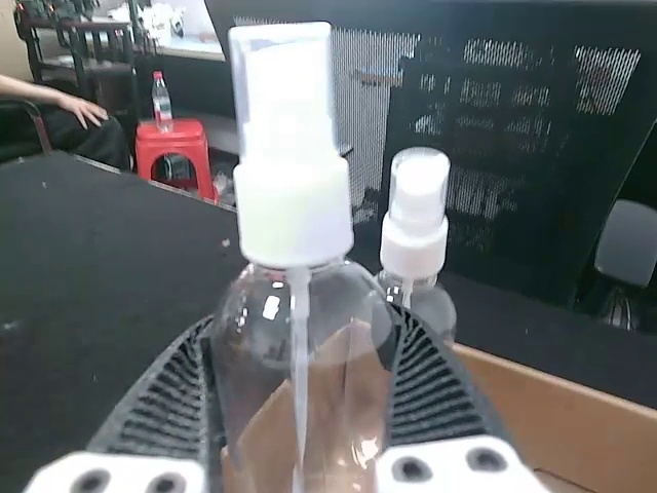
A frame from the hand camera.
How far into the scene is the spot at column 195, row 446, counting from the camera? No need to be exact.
Roughly 8 centimetres from the viewpoint.
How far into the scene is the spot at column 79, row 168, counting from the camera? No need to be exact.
Roughly 51 centimetres from the viewpoint.
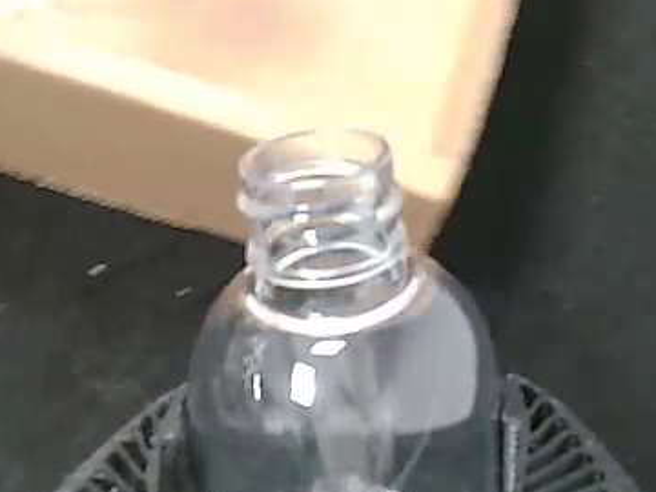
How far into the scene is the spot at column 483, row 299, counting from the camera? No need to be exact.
Roughly 20 centimetres from the viewpoint.
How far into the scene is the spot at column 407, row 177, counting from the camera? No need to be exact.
Roughly 15 centimetres from the viewpoint.
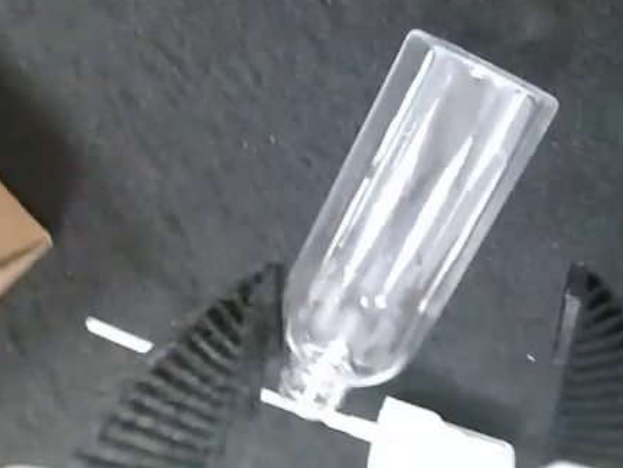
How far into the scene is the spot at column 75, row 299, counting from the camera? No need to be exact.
Roughly 23 centimetres from the viewpoint.
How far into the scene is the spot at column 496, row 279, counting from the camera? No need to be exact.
Roughly 20 centimetres from the viewpoint.
